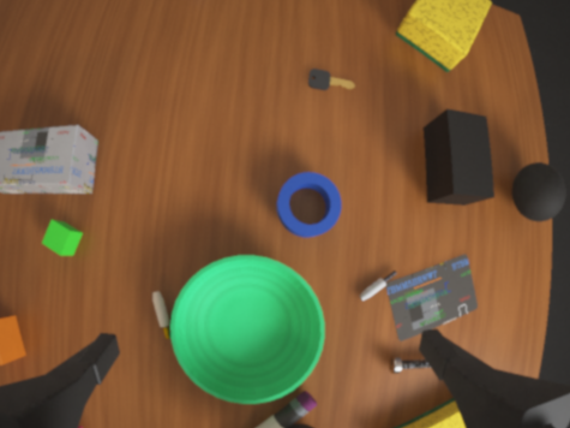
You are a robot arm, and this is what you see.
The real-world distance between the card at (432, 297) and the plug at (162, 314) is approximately 228 millimeters.
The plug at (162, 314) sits 258 millimeters from the camera.
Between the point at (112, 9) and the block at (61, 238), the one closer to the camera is the block at (61, 238).
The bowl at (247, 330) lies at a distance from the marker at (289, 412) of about 77 millimeters.
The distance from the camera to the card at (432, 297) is 285 millimeters.
